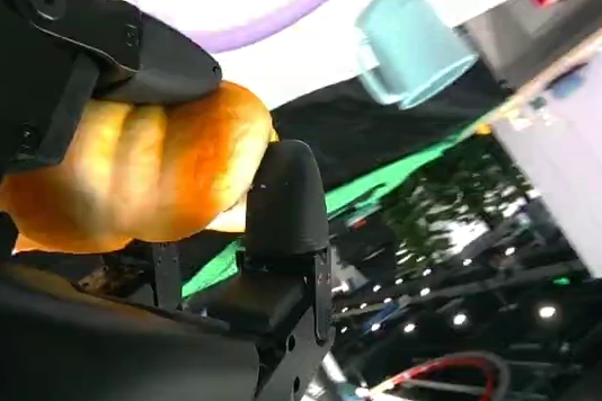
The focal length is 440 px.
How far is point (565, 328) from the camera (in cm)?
404.6
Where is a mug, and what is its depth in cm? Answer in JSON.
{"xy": [419, 54], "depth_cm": 38.9}
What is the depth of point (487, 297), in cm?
469.0
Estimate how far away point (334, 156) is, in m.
0.897
